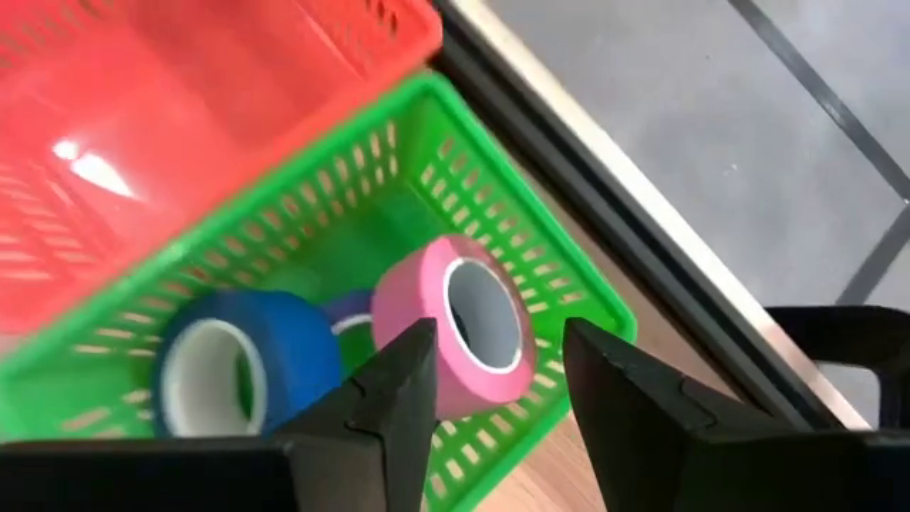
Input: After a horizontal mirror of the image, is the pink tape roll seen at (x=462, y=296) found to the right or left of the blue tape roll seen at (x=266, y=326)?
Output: left
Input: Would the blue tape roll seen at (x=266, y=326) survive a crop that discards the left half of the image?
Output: no
